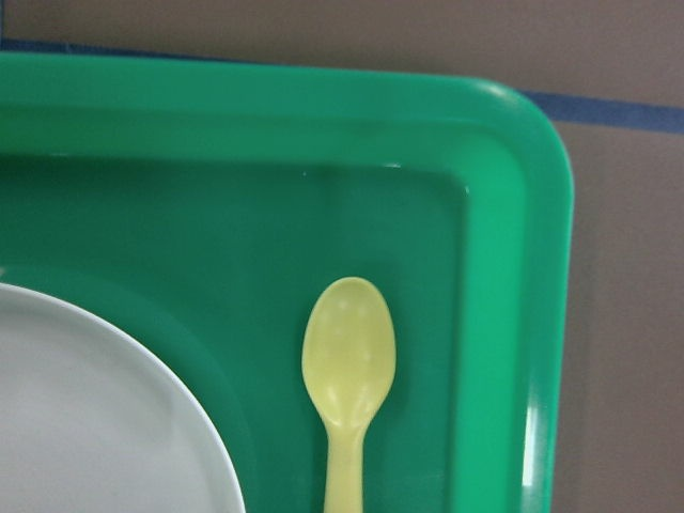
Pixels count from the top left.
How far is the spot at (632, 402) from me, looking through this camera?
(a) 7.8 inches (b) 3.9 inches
(a)
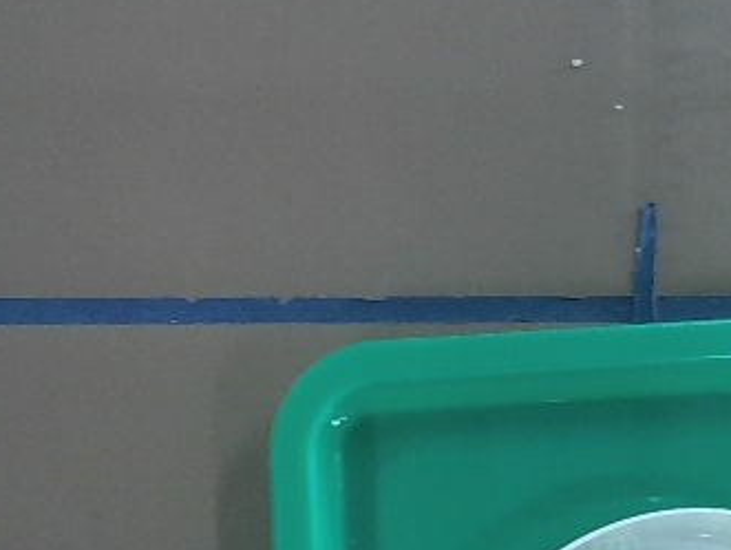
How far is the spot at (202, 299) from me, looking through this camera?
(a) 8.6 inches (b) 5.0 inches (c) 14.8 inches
(c)
